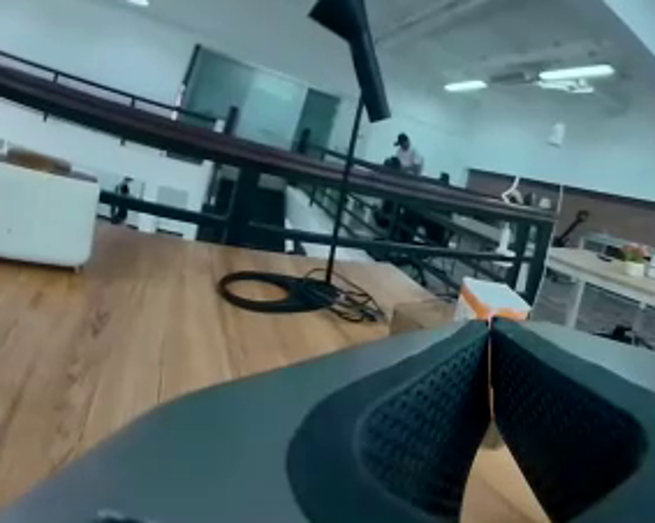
Give me the direct distance from the surface at (614, 237) to the tissue pack at (489, 301). (Unit: feet)
16.3 ft
Where along the depth axis is the tissue pack at (489, 301), counting from the camera in feet?
1.3 ft
Does the surface at (630, 251) lie farther from the camera than the surface at (593, 10)? (yes/no)
yes
The surface at (218, 181) is how far from the camera in feet?
19.8 ft
So how far is the surface at (211, 269) from the surface at (401, 274) in feet?
1.6 ft
